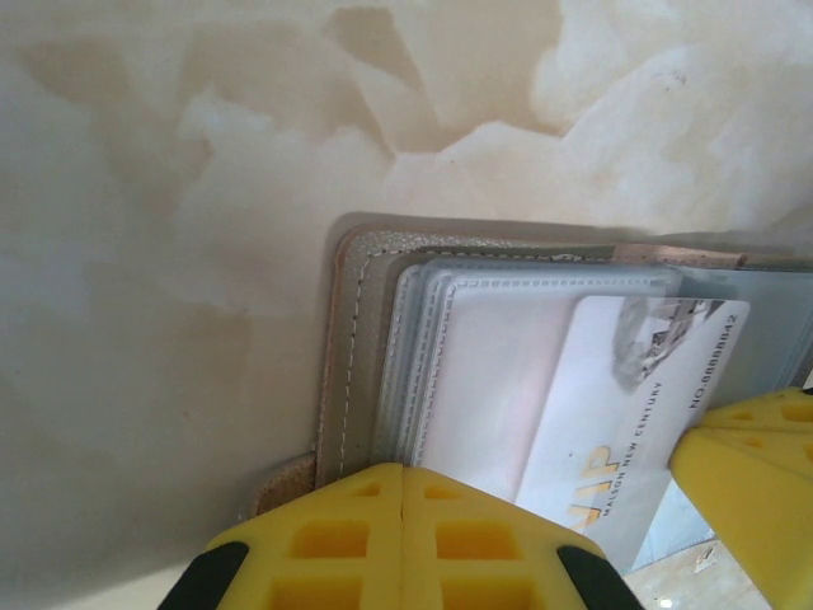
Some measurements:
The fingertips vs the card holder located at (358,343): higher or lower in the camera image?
lower
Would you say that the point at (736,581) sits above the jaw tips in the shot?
no
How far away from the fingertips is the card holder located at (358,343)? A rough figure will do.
approximately 3 centimeters
